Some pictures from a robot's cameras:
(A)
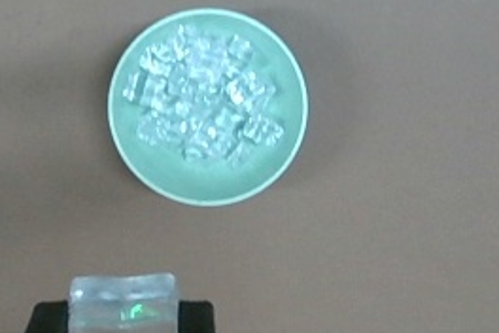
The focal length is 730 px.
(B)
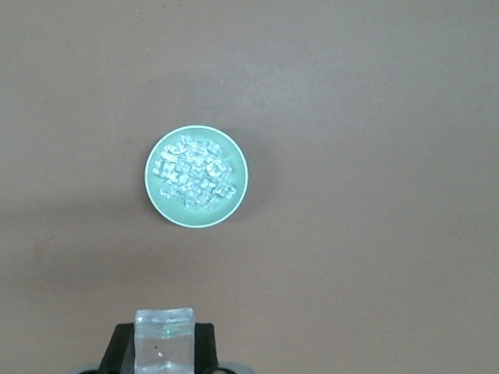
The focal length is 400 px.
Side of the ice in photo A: left.
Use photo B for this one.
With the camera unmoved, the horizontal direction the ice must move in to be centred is right.
